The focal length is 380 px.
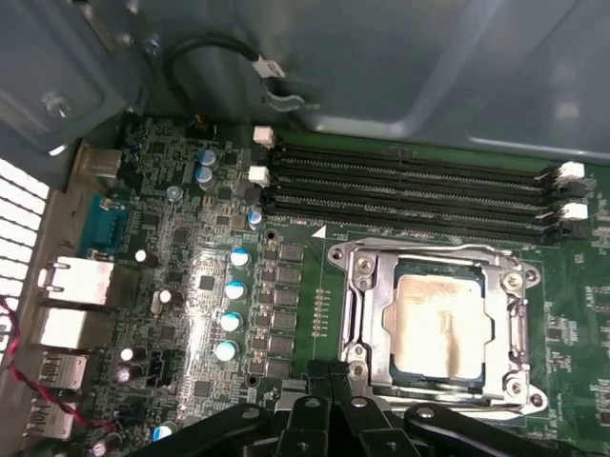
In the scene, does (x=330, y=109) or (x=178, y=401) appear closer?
(x=178, y=401)

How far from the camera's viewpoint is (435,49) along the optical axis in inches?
5.41

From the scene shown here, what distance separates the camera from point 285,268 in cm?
17.1

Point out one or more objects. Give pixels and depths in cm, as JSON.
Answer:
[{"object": "green board", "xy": [192, 276], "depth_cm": 17.5}]

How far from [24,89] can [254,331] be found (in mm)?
121

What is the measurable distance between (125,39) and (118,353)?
0.13m

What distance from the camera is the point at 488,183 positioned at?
0.621 feet

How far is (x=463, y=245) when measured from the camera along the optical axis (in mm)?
181

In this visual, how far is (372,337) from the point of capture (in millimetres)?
166

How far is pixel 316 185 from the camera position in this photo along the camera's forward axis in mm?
186

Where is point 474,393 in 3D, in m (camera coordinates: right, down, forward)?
(0.074, 0.070, 0.162)

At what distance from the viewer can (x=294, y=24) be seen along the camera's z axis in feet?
0.44

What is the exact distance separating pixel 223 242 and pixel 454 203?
11.4 centimetres

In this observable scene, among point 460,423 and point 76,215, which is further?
point 76,215

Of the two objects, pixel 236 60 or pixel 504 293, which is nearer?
pixel 236 60

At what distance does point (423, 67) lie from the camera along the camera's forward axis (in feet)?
0.48

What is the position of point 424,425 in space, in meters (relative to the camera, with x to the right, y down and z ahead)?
(0.033, 0.052, 0.101)

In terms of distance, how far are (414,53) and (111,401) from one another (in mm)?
188
